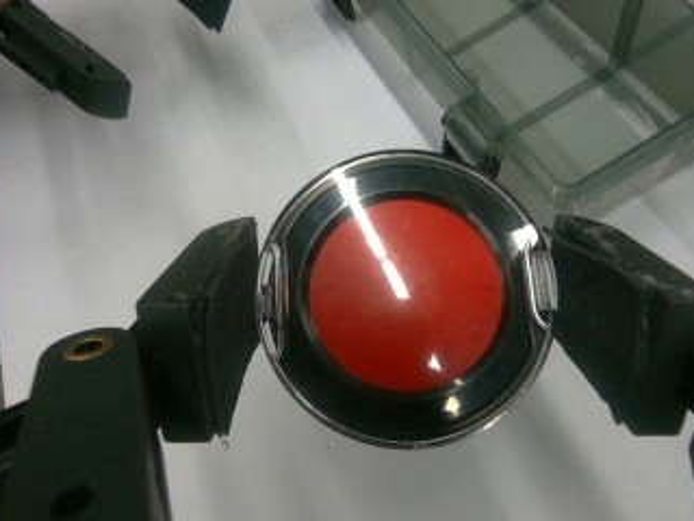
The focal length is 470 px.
If you stretched a string from the spot at pixel x=551, y=61 straight to the spot at pixel x=124, y=218, how long would it be in cm? No need to be exact.
20 cm
How far is the spot at pixel x=551, y=61 from where the picture was taken in cm? No need to be exact.
18 cm
Depth check: is the spot at pixel x=259, y=498 in front of the spot at pixel x=230, y=103 from the camera's point of view? Write 1 for yes and 0 for no.
1
Any idea how far the spot at pixel x=259, y=498 is from the spot at pixel x=230, y=103 in cm? No need to be exact.
17 cm
